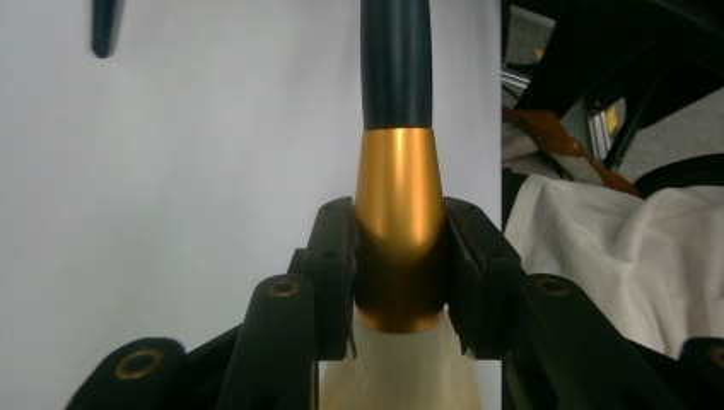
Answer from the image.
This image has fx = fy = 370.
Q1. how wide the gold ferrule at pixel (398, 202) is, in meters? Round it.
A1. Approx. 0.02 meters.

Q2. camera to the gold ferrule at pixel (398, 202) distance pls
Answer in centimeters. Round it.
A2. Approx. 7 centimeters.

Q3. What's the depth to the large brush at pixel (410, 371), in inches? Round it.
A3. Approx. 3 inches.

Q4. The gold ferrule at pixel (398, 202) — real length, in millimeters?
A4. Approx. 41 millimeters.

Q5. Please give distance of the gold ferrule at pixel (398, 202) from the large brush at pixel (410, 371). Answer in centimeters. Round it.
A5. Approx. 3 centimeters.

